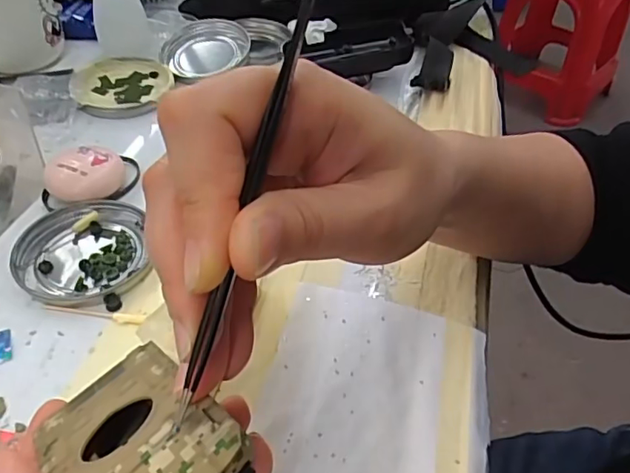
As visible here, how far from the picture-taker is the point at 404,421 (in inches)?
10.34

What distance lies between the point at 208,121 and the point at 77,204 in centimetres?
25.6

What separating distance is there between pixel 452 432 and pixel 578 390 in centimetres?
100.9

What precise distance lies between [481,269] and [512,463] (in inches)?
7.38

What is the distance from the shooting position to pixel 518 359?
1177mm

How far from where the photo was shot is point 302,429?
0.258m

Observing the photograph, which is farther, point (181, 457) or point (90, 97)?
point (90, 97)

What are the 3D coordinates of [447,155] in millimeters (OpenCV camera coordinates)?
(49, -30, 204)

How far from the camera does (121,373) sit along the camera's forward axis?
197mm

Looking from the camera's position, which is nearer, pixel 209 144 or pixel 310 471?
pixel 209 144

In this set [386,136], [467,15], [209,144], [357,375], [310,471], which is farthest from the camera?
[467,15]

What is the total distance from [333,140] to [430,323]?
171 millimetres

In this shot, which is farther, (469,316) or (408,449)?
(469,316)

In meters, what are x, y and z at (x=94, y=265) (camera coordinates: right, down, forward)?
(-0.127, 0.016, 0.322)

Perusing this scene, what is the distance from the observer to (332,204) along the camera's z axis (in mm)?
153

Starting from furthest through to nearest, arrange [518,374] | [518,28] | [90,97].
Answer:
[518,28] > [518,374] > [90,97]

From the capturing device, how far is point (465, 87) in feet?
1.561

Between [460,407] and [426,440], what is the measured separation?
2.7 cm

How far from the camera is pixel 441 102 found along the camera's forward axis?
45.5cm

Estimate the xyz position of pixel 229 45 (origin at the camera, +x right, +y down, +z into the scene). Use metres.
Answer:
(-0.079, -0.177, 0.515)

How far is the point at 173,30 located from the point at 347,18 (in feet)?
0.545

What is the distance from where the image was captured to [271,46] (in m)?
0.557

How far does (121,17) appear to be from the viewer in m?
0.480
